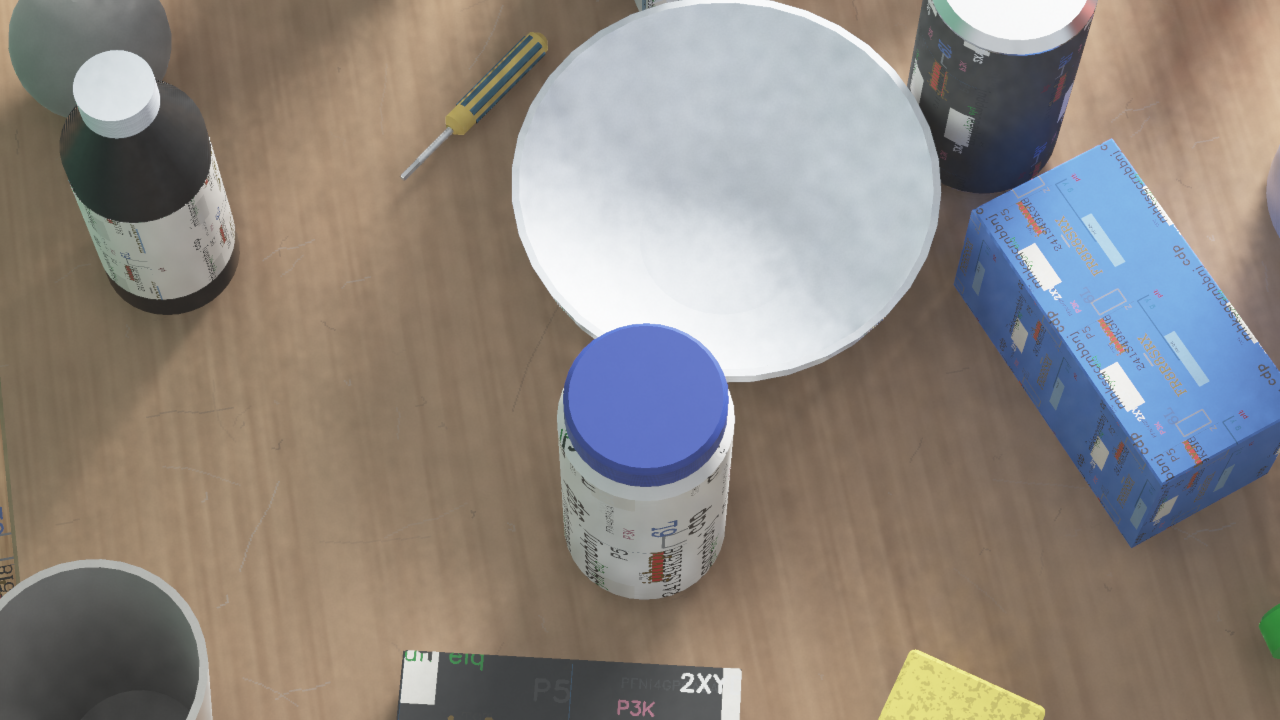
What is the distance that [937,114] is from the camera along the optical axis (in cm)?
109.5

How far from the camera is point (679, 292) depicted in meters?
1.12

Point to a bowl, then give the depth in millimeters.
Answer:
[728,183], 1138 millimeters

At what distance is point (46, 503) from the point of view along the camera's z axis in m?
1.08

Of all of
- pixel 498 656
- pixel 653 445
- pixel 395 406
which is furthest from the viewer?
pixel 395 406

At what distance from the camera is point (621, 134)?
1.13m

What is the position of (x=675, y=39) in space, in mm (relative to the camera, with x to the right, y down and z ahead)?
(15, -133, 1125)

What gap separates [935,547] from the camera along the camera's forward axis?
3.530ft

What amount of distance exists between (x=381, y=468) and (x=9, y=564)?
3.374 ft

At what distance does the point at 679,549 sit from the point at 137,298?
25.6 centimetres

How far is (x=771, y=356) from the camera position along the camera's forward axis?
1.09 metres

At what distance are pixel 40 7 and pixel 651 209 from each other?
0.860 feet

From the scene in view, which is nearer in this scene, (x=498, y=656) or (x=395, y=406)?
(x=498, y=656)

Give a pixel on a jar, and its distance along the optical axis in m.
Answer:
(645, 460), 0.949 m

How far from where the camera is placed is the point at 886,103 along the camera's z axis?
110.9 centimetres

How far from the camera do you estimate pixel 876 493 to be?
1085 mm

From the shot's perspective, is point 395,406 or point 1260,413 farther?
point 395,406

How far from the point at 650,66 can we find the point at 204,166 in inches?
7.79

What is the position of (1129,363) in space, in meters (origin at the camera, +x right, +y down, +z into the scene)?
(0.186, 0.001, 1.034)
